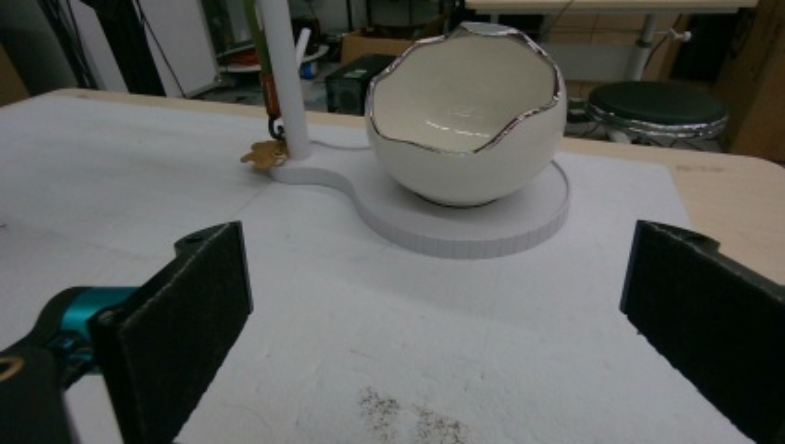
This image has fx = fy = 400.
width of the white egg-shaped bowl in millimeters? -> ~126 mm
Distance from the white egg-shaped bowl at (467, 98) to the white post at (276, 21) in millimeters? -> ~152 mm
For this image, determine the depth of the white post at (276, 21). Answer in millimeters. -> ~291 mm
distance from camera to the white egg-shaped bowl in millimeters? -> ~312 mm
